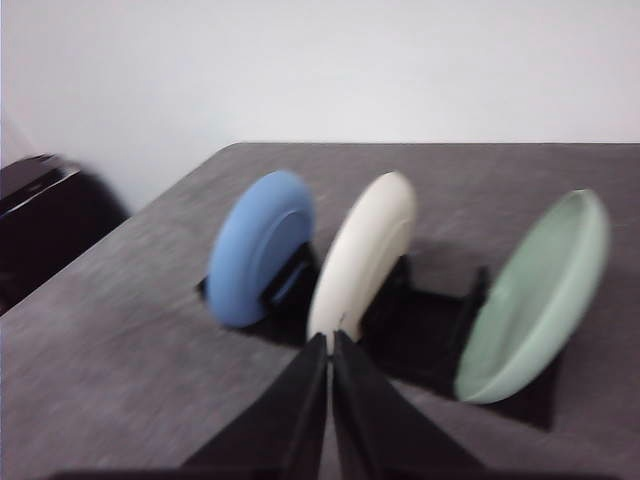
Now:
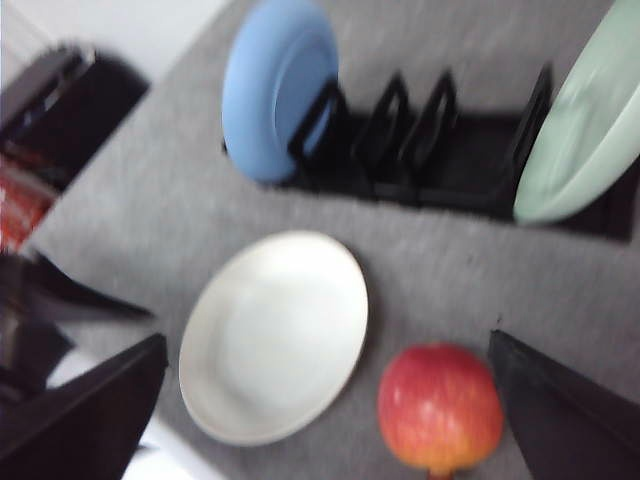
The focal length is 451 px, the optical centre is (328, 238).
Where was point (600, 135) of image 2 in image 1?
[524, 333]
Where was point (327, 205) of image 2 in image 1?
[287, 356]
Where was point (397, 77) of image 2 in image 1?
hidden
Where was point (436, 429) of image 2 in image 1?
out of view
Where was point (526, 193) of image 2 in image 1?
[464, 374]
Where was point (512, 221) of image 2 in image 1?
[453, 398]
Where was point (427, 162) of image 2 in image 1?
[382, 329]
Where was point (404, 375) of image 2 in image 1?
out of view
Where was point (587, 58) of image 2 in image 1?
[514, 266]
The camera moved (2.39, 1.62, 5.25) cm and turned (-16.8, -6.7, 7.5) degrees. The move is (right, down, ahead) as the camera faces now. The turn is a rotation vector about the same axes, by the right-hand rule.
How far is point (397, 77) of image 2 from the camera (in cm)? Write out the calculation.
Same point in image 1: hidden, so can't triangulate
Depth by eye ≈ 44.3 cm
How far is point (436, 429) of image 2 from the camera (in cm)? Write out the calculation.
Same point in image 1: out of view, so can't triangulate
Depth by eye ≈ 26.0 cm
